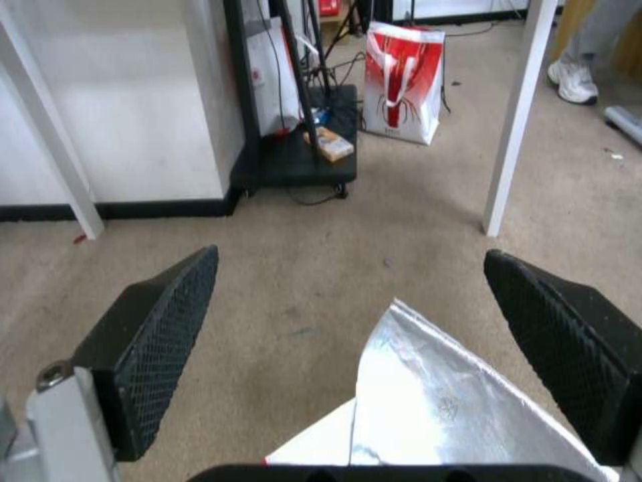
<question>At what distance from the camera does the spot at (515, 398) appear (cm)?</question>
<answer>27.7 centimeters</answer>
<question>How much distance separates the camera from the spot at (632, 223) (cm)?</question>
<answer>86.1 centimeters</answer>
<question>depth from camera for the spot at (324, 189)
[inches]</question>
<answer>43.1 inches</answer>
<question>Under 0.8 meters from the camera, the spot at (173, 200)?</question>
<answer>No</answer>
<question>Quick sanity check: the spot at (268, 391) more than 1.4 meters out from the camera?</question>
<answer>No</answer>
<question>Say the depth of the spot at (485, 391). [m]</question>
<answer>0.299 meters</answer>
